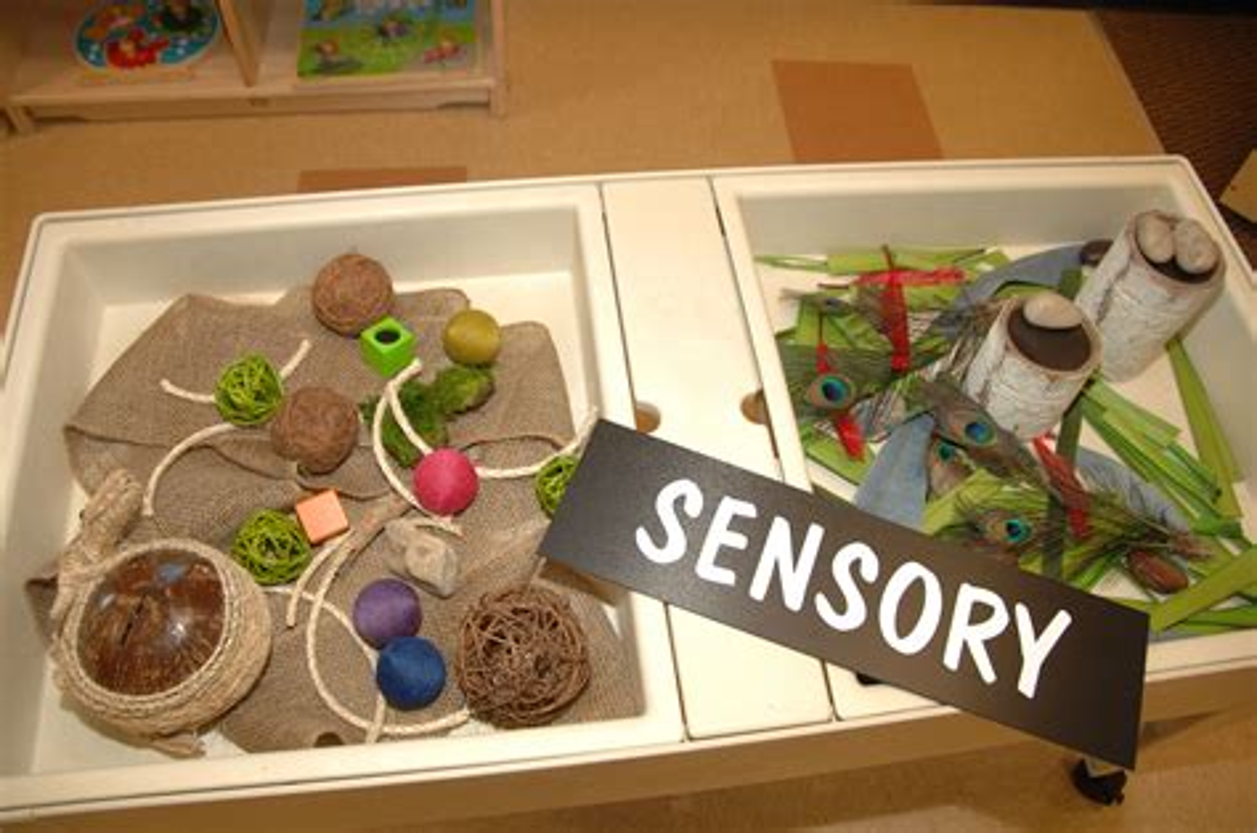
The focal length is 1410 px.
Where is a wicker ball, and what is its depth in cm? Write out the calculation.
Pixel: (521, 656)
Edges: (510, 725), (534, 587)
Size in the image = √((534 - 510)² + (725 - 587)²) = 140 px
Physical size ≈ 10.7 cm
Distance = focal length × physical size / size in the image = 1410 × 10.7 / 140 = 107.8 cm
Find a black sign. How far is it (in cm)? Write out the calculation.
Pixel: (855, 592)
Edges: (568, 486), (1141, 699)
Size in the image = √((1141 - 568)² + (699 - 486)²) = 611 px
Physical size ≈ 45.8 cm
Distance = focal length × physical size / size in the image = 1410 × 45.8 / 611 = 105.7 cm
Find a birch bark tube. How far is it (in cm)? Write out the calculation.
Pixel: (1138, 303)
Edges: (1104, 375), (1176, 218)
Size in the image = √((1176 - 1104)² + (375 - 218)²) = 173 px
Physical size ≈ 15.1 cm
Distance = focal length × physical size / size in the image = 1410 × 15.1 / 173 = 123.1 cm
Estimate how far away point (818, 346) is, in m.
1.290
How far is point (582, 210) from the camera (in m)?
1.274
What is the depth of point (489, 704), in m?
1.078
